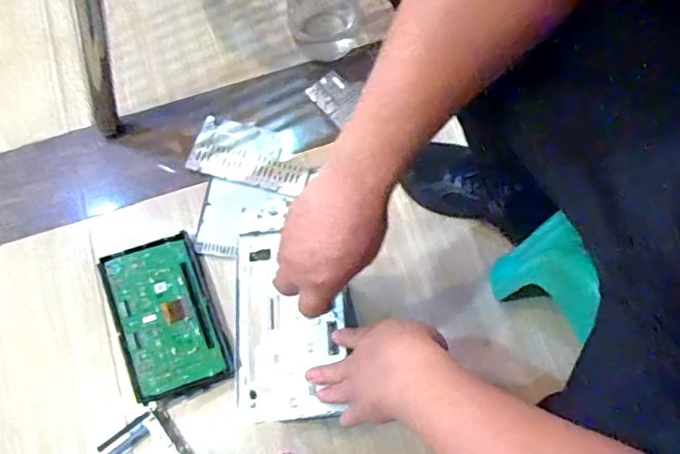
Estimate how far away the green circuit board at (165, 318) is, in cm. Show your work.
Edge pixels: (143, 244), (191, 394)
Actual size ≈ 20.7 cm
Size in the image = √((191 - 143)² + (394 - 244)²) = 157 px
Focal length ≈ 520 px
Depth = focal length · actual size / size in the image = 520 · 20.7 / 157 = 68.6 cm
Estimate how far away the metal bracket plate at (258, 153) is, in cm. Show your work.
Edge pixels: (194, 141), (315, 172)
Actual size ≈ 18.6 cm
Size in the image = √((315 - 194)² + (172 - 141)²) = 125 px
Depth = focal length · actual size / size in the image = 520 · 18.6 / 125 = 77.4 cm
